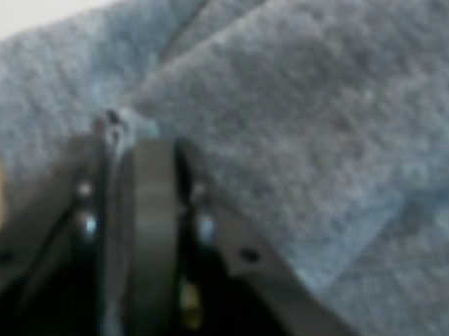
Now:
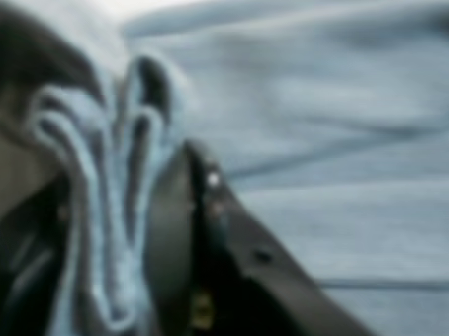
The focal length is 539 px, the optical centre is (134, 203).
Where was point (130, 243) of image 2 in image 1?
moved
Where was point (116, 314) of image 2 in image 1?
moved
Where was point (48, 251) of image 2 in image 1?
on the gripper
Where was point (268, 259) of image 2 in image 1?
on the gripper
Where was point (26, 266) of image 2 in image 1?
on the gripper
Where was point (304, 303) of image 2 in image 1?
on the gripper
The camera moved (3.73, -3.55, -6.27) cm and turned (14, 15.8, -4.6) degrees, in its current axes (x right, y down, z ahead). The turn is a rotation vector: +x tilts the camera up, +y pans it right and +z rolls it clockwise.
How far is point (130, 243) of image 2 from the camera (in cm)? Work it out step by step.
In image 1: it moved, so can't triangulate
Estimated depth ≈ 9.7 cm
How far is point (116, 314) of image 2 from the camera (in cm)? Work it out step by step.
In image 1: it moved, so can't triangulate
Estimated depth ≈ 9.4 cm
